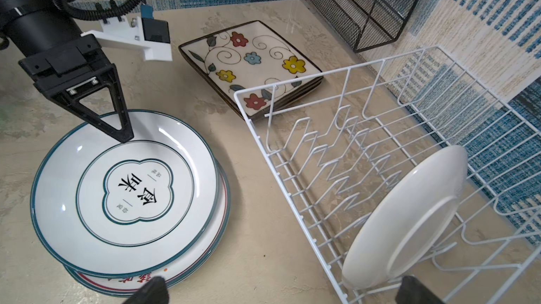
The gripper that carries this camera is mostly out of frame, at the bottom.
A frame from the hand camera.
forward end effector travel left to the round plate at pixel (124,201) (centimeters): 20.2
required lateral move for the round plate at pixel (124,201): left
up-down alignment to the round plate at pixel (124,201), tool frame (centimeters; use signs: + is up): -10.6
